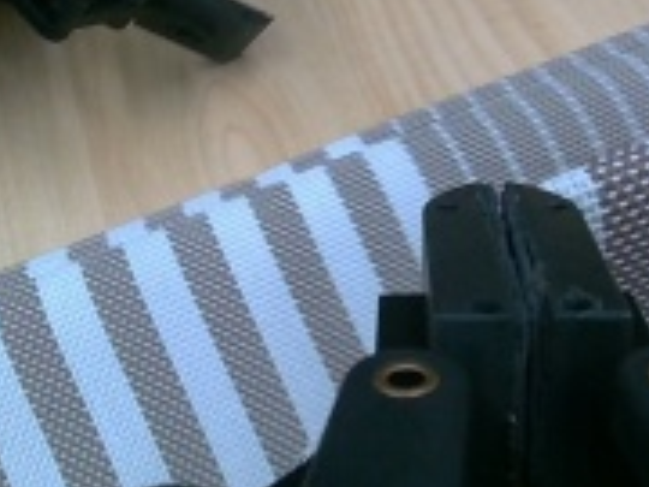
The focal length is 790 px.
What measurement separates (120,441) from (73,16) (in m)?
0.123

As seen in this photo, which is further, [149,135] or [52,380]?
[149,135]

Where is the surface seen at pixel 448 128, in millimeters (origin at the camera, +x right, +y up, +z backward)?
(38, 35, -232)

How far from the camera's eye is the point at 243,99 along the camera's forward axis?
10.91 inches

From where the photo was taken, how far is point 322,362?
0.712 ft

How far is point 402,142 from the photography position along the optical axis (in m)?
0.232

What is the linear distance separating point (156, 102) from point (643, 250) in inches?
7.08

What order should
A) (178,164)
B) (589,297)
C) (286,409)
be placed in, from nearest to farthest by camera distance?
(589,297) < (286,409) < (178,164)

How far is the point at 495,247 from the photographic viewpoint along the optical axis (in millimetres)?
95

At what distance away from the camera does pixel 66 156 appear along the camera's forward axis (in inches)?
10.75

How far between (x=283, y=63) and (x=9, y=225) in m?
0.105

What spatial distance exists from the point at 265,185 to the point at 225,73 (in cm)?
6.8

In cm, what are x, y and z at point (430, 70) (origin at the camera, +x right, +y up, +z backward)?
(3.8, 6.2, -27.3)

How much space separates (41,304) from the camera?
0.745ft

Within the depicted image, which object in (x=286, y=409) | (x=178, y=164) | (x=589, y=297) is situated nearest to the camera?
(x=589, y=297)

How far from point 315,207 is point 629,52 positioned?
0.112 meters

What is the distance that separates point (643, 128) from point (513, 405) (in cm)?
16.6

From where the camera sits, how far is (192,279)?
22.7cm

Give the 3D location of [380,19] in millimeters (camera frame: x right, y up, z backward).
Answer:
(21, 83, -288)

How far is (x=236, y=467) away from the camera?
0.212 meters

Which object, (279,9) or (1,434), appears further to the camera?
(279,9)

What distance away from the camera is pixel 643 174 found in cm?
15.6

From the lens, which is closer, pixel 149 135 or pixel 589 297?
pixel 589 297
